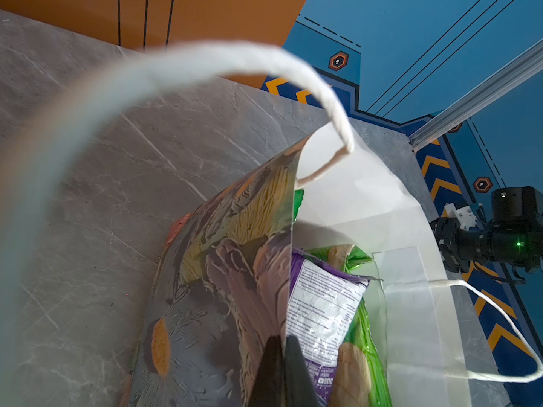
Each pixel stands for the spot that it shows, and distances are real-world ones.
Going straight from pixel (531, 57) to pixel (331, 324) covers 0.84 meters.
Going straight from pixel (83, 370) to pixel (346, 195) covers 0.32 meters.
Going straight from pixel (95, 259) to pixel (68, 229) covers 0.05 meters.
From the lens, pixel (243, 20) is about 0.46 meters away.
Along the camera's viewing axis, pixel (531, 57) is 0.59 meters out.
